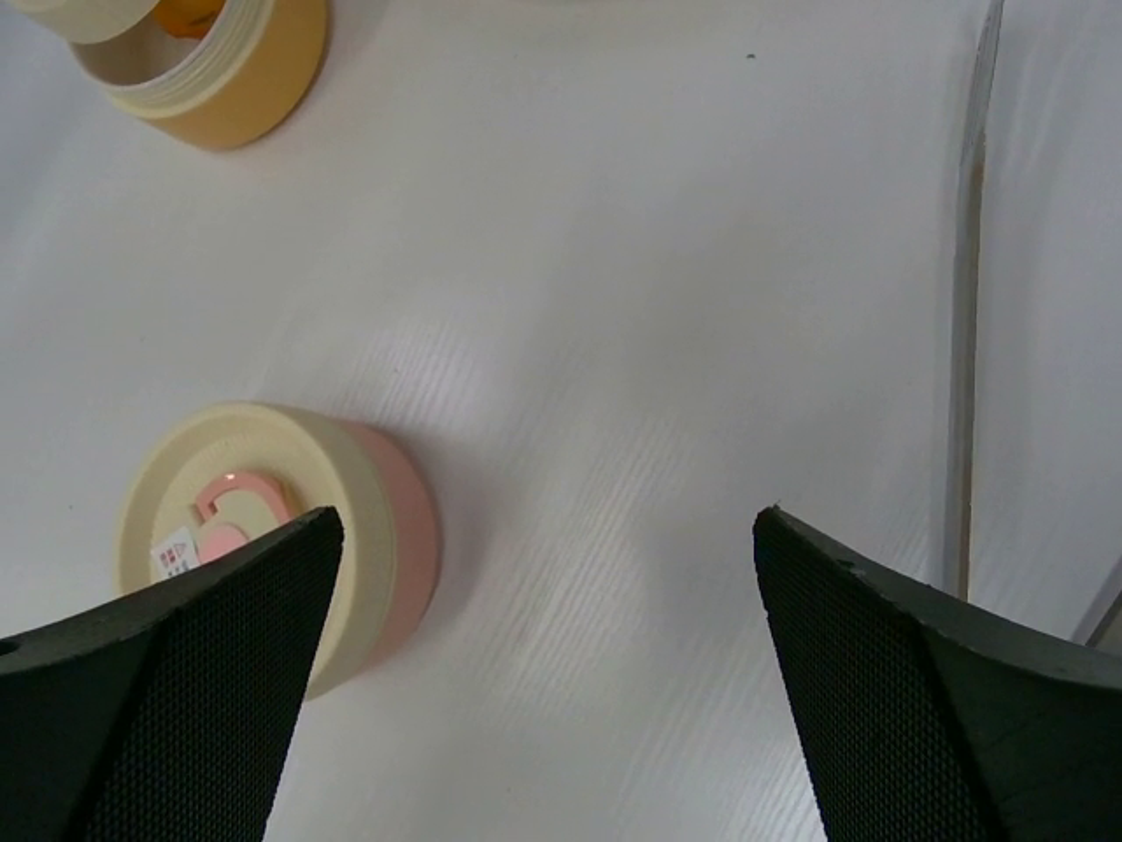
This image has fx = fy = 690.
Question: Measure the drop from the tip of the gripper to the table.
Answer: Around 119mm.

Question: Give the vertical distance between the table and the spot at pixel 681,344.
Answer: Around 0mm.

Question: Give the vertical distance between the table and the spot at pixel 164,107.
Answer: Around 42mm.

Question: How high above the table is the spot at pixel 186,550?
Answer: Around 62mm.

